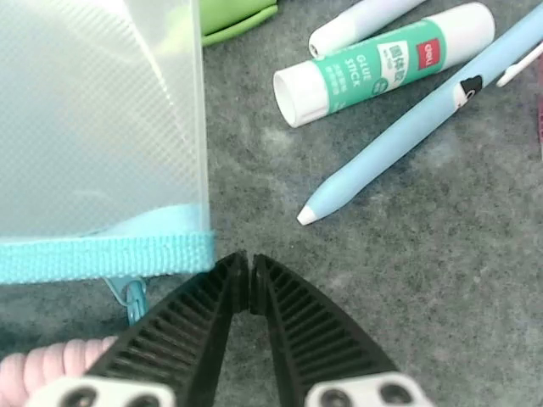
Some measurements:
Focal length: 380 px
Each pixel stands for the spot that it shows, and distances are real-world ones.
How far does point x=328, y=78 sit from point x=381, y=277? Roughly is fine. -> approx. 3 in
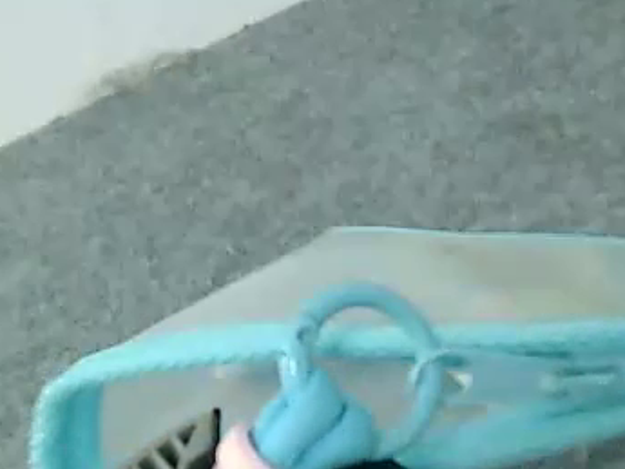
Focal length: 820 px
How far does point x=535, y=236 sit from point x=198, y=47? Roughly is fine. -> approx. 9 in
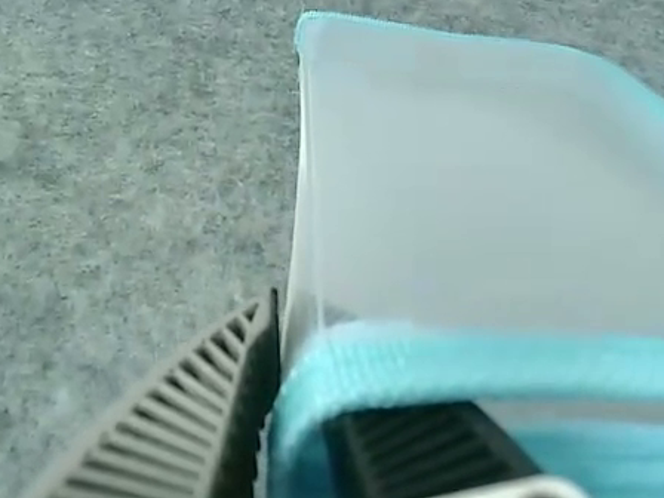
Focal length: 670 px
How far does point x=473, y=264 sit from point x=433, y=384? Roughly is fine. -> approx. 4 in
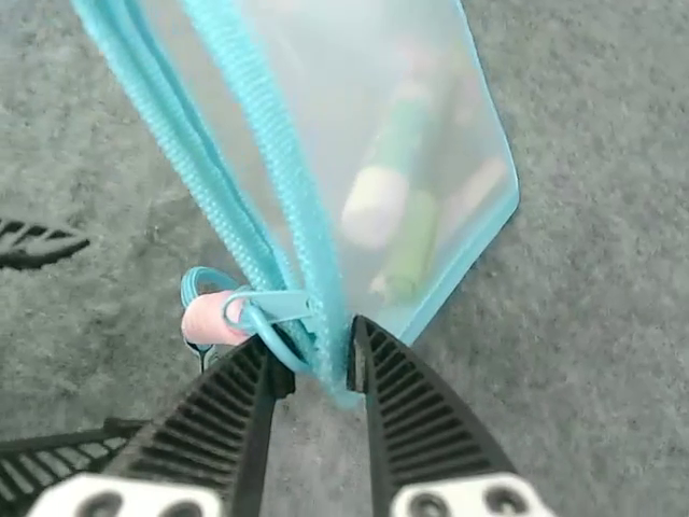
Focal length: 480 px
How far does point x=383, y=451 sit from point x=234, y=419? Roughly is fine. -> approx. 1 in
